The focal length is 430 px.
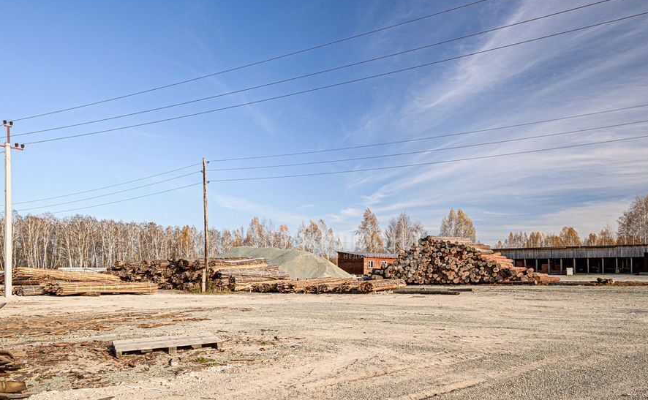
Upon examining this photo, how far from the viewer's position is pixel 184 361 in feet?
25.0

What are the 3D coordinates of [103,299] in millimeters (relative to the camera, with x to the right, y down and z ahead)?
(-11206, 5207, 22848)

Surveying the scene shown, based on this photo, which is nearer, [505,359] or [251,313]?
[505,359]

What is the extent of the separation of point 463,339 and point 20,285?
26607 millimetres

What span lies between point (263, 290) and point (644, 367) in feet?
76.3

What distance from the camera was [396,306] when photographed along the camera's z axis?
1694 centimetres

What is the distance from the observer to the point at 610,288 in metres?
24.5

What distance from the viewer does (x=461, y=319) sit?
12.4 m

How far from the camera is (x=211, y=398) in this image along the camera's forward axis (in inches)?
221

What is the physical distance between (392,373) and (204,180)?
87.4 feet

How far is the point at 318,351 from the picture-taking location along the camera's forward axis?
8.24m

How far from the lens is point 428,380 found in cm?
597

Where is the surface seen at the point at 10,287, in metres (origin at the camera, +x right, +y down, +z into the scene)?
(-15.89, 4.61, 23.23)

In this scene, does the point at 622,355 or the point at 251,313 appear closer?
the point at 622,355

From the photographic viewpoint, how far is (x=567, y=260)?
174ft

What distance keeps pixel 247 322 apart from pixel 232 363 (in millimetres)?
5185

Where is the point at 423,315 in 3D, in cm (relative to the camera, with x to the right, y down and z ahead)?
(327, 382, 1366)

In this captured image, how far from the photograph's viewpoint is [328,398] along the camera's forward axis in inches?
211

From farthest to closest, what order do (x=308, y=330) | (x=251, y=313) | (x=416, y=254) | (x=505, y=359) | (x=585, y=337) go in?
(x=416, y=254)
(x=251, y=313)
(x=308, y=330)
(x=585, y=337)
(x=505, y=359)

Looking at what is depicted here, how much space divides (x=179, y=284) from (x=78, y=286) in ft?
22.1

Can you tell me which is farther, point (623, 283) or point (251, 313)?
point (623, 283)

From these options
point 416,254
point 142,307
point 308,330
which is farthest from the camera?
point 416,254

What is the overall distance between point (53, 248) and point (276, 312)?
272ft
